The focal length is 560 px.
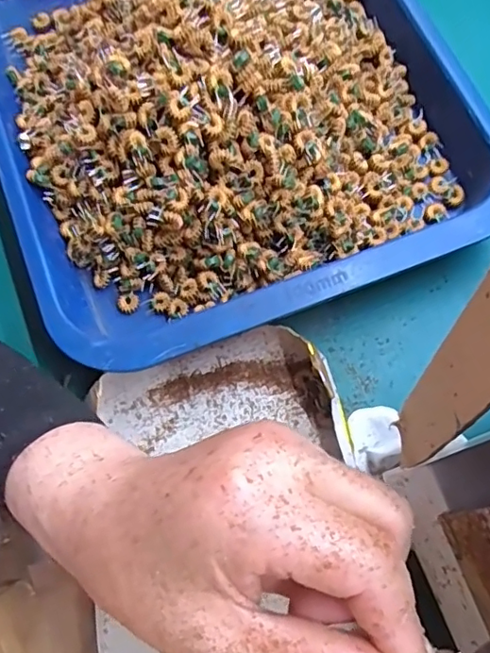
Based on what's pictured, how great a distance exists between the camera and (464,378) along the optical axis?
0.606ft

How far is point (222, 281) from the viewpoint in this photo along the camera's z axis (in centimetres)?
34.7

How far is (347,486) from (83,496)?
9.2 centimetres

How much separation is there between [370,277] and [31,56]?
0.995 ft

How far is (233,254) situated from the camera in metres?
0.343

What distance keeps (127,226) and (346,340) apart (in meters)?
0.147

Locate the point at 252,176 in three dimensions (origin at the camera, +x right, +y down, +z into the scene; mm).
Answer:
(5, -81, 323)

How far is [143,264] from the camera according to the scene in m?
0.344

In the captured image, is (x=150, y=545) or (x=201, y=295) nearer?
(x=150, y=545)

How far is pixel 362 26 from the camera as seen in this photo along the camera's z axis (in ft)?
1.388

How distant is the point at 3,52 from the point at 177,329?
273mm

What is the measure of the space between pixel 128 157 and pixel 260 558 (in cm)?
25.0

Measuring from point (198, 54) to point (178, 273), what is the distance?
0.392 ft

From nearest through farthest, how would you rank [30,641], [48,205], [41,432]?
[41,432]
[30,641]
[48,205]

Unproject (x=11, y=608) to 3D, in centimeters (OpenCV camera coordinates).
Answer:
(-11.8, 14.3, 27.0)

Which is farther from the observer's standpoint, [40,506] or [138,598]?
[40,506]

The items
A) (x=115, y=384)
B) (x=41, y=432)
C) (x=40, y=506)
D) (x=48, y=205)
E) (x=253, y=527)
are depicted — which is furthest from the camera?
(x=48, y=205)

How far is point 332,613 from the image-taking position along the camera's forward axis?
0.162m

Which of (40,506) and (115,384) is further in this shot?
(115,384)

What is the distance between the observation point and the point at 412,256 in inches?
12.64

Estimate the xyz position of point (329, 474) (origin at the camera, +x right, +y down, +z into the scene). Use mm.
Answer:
(25, 45, 163)

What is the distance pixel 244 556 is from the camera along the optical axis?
0.473 feet

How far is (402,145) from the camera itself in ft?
1.247
